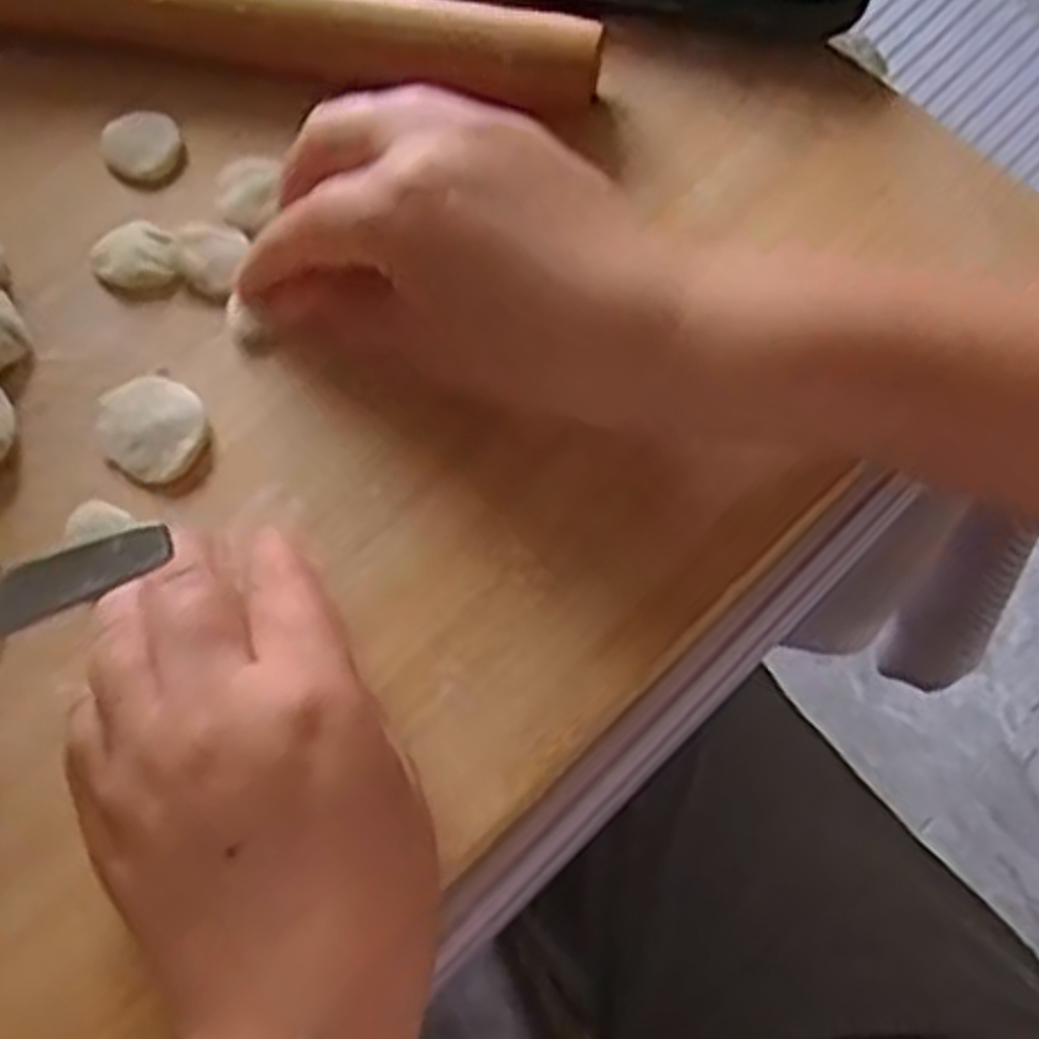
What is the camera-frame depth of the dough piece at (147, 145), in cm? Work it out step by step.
Opposite edges: (99, 150), (186, 150)
True size across the view ~ 2.7 cm
Size in pixels = 186 - 99 = 87 px
Focal length ~ 1340 px
Distance from the camera = focal length * true size / size in pixels = 1340 * 2.7 / 87 = 41.6 cm
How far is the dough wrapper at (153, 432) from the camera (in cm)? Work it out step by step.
Opposite edges: (154, 373), (154, 491)
True size across the view ~ 3.4 cm
Size in pixels = 491 - 373 = 118 px
Distance from the camera = focal length * true size / size in pixels = 1340 * 3.4 / 118 = 38.6 cm
